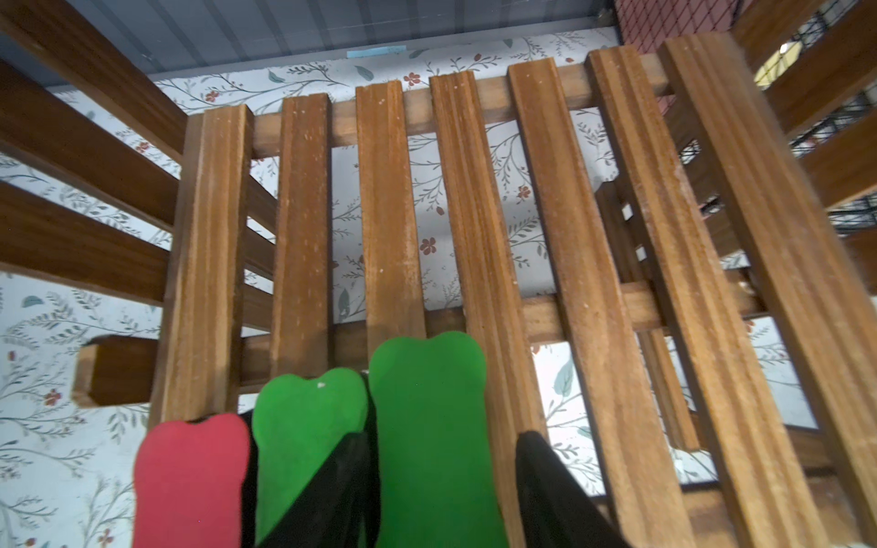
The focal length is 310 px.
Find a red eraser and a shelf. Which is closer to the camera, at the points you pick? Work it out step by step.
Red eraser: at (190, 473), depth ~ 9.4 cm
Shelf: at (469, 213), depth ~ 13.5 cm
Comparison: 9.4 < 13.5
Closer: red eraser
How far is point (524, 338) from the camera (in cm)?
12.0
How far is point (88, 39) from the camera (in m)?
0.126
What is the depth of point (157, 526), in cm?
9.0
